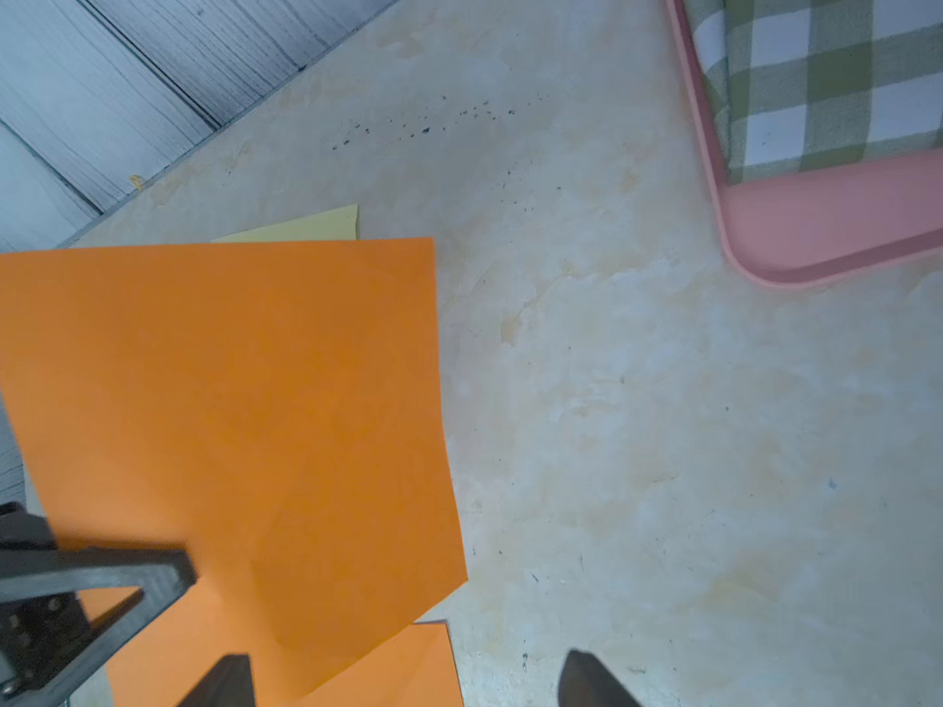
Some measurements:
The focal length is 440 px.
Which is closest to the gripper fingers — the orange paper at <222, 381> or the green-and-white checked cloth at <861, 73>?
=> the orange paper
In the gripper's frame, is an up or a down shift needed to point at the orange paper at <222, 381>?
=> up
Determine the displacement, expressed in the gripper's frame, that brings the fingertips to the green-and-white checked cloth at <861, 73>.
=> right 225 mm, up 128 mm, forward 210 mm
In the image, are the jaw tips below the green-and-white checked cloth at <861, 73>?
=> yes
